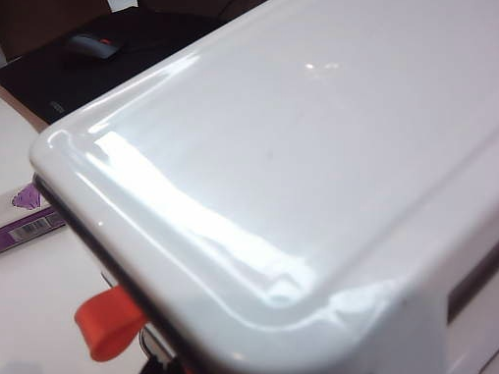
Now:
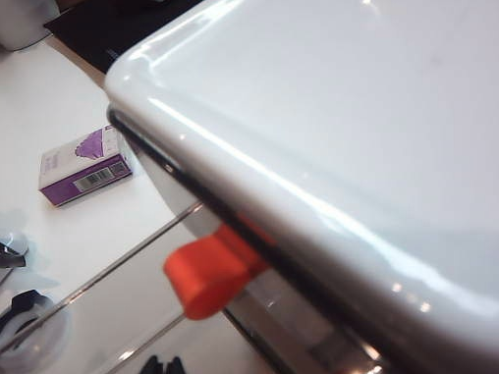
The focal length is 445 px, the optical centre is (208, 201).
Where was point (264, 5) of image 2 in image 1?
[167, 92]
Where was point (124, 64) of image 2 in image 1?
[47, 137]
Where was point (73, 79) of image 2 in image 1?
[16, 127]
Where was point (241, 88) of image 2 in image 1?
[136, 165]
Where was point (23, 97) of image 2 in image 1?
out of view
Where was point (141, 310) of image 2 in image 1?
[71, 359]
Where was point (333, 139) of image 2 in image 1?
[194, 213]
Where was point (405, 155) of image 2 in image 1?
[238, 228]
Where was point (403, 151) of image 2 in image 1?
[238, 224]
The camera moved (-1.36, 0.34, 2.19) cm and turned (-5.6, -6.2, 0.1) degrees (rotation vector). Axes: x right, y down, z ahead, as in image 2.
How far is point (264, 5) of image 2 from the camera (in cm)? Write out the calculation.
In image 1: (167, 92)
Lens distortion: small
Without the rotation = (167, 92) rotated by (5.6, 6.2, -0.1) degrees = (215, 45)
Shift in x = 215 - 264 = -49 px
Pixels from centre = 215 - 208 = 7 px
Depth = (focal length * move right - pixels from centre * move ahead) / shift = (445 * (-1.36) - 7 * 2.19) / (-49) = (-605.2 - 15.33) / (-49) = -620.53 / (-49) = 12.7 cm
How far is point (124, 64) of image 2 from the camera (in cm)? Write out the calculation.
In image 1: (47, 137)
Lens distortion: small
Without the rotation = (47, 137) rotated by (5.6, 6.2, -0.1) degrees = (97, 95)
Shift in y = 95 - 64 = 31 px
Pixels from centre = 95 - 201 = -106 px
Depth = (focal length * move down - pixels from centre * move ahead) / shift = (445 * 0.34 - (-106) * 2.19) / 31 = (151.3 - (-232.14)) / 31 = 383.44 / 31 = 12.4 cm
